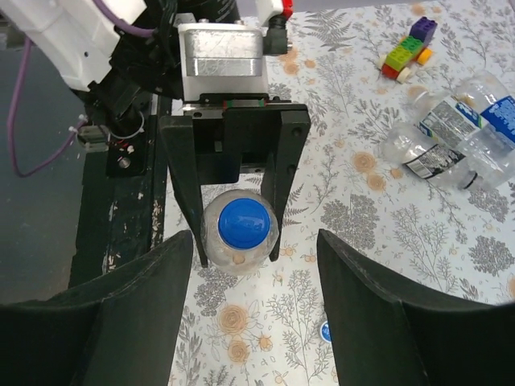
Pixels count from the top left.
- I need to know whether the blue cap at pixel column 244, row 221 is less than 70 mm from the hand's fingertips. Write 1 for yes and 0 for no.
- 1
